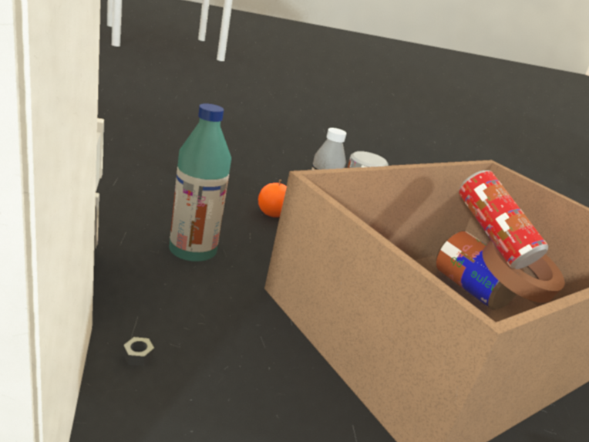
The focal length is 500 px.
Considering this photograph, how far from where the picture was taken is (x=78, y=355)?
0.433 meters

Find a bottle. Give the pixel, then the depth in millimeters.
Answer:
(200, 188), 635 millimeters

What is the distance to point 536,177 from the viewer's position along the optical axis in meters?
1.393

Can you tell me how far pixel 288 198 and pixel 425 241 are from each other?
309mm

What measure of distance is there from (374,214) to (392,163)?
1.898 ft

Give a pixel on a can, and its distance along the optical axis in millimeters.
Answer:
[472,270], 717 millimeters

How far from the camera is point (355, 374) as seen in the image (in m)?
0.526

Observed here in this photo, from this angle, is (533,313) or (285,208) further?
(285,208)

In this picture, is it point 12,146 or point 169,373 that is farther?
point 169,373

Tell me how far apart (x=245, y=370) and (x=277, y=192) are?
1.176 ft

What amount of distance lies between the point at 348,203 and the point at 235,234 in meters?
0.205

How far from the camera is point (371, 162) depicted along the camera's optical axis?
32.63 inches

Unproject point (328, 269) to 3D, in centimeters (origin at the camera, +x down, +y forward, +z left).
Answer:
(5.3, 54.5, -3.7)

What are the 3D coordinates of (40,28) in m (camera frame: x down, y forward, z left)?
(-0.080, 0.208, 0.105)

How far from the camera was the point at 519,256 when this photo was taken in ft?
2.049

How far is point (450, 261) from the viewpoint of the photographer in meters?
0.744

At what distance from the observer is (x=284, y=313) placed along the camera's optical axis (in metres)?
0.624

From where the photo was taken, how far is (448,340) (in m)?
0.419

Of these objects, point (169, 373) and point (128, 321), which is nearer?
point (169, 373)
